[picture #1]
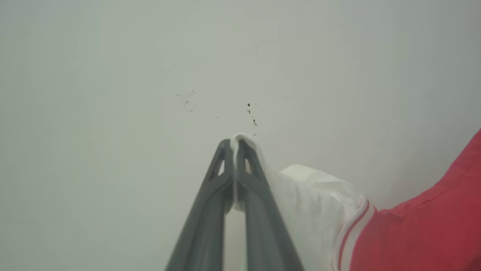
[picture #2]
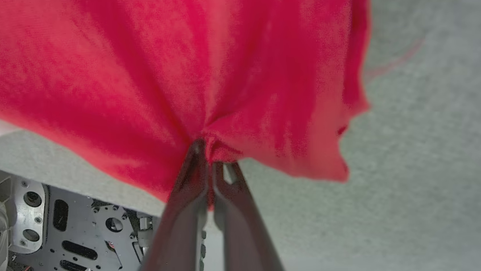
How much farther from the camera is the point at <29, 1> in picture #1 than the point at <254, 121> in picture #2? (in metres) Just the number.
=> 0.263
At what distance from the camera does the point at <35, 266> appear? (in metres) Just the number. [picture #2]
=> 0.414
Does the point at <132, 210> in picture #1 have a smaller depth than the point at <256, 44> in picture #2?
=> No
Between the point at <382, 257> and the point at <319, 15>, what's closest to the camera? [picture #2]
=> point at <319, 15>
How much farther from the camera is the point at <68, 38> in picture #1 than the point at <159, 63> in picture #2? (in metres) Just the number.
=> 0.274
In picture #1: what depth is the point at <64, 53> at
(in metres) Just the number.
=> 0.364
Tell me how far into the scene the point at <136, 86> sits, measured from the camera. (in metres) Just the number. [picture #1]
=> 0.380
